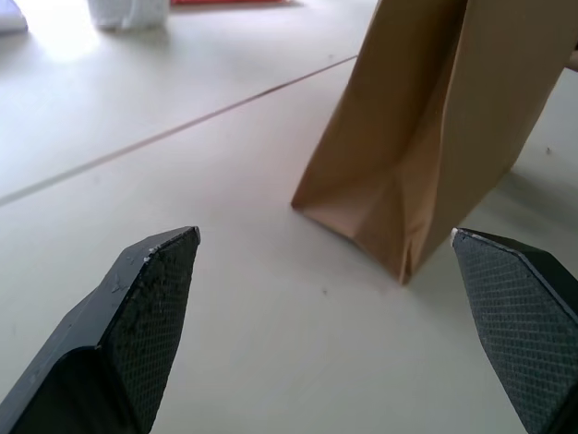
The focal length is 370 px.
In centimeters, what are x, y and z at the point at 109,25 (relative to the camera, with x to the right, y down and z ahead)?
(-18.5, -19.8, 37.2)

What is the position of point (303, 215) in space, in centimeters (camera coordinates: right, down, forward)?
(1.0, -0.1, 23.7)

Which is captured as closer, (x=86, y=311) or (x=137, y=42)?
(x=86, y=311)

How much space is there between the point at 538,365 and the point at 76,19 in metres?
0.47

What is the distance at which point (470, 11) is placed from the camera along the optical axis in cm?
13.5

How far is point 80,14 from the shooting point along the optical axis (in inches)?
15.29

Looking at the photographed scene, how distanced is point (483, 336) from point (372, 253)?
0.427 ft

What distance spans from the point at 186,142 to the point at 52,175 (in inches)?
3.54

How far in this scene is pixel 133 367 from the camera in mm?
63

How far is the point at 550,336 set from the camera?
64mm

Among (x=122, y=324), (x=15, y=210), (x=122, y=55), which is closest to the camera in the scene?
(x=122, y=324)

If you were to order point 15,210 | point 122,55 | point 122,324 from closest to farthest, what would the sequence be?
1. point 122,324
2. point 15,210
3. point 122,55

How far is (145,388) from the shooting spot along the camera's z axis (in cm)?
6.8

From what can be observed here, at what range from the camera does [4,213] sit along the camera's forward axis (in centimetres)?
19.7

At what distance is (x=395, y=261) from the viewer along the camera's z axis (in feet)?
0.71

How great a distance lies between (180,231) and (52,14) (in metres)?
0.42

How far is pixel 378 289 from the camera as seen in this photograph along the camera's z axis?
20.5 centimetres

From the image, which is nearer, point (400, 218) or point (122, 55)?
point (400, 218)

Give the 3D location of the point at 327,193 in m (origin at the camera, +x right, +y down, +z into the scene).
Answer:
(0.025, -0.016, 0.239)

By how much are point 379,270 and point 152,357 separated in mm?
166

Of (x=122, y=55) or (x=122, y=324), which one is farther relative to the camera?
(x=122, y=55)

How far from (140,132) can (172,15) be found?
0.24 meters

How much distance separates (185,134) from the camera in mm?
277
